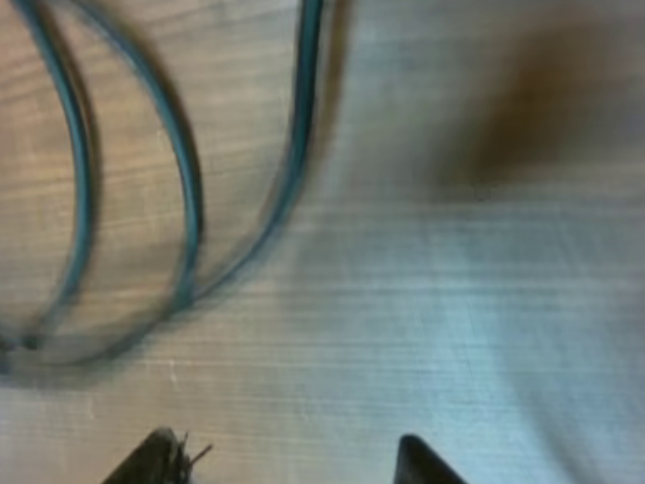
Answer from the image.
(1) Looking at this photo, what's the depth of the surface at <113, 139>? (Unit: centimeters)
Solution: About 14.1 centimeters
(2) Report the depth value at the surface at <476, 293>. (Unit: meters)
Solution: About 0.131 meters
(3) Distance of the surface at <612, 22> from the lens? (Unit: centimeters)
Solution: About 10.4 centimeters
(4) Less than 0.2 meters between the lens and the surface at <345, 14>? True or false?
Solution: True
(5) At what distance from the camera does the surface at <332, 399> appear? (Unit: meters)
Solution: About 0.155 meters
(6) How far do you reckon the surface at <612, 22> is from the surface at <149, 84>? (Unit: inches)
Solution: About 3.9 inches
